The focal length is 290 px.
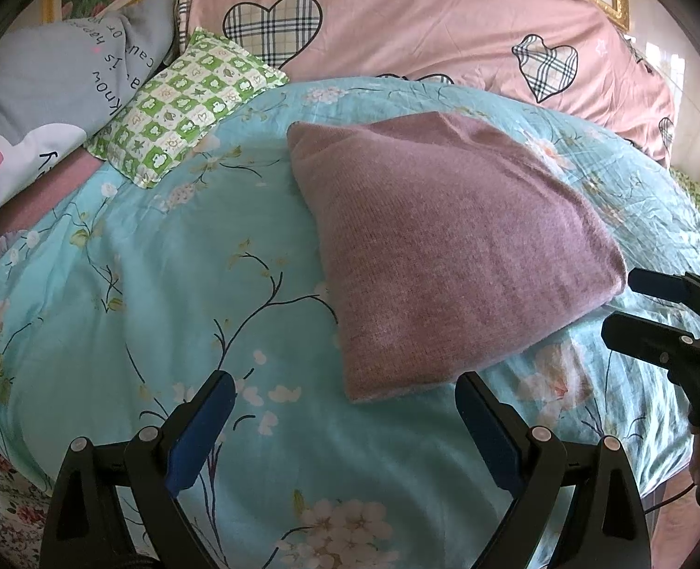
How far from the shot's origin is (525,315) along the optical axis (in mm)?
138

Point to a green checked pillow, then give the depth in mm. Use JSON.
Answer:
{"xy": [183, 106], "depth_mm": 360}

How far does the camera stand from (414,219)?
6.19 inches

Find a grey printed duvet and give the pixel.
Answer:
(57, 92)

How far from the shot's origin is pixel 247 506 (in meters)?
0.109

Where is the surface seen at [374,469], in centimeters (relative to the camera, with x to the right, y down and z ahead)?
(1.3, 9.4, 12.3)

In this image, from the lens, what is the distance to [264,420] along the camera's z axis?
14.0cm

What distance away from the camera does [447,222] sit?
15.6 cm

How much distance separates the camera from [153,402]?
13.6cm

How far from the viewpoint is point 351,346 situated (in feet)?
0.448

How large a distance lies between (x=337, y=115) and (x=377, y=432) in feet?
1.406

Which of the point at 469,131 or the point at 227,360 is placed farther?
the point at 469,131

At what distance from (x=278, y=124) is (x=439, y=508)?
0.489 meters

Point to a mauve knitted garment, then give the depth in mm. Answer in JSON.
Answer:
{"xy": [448, 250], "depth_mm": 149}

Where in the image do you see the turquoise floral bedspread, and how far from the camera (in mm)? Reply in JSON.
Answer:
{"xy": [141, 306], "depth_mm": 185}

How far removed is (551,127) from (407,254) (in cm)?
59.1

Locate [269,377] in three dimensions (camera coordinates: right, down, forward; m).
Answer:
(-0.047, 0.054, 0.156)

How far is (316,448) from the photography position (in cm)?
13.1

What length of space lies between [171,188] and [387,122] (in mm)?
295

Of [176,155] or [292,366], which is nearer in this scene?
[292,366]

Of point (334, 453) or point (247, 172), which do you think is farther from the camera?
point (247, 172)
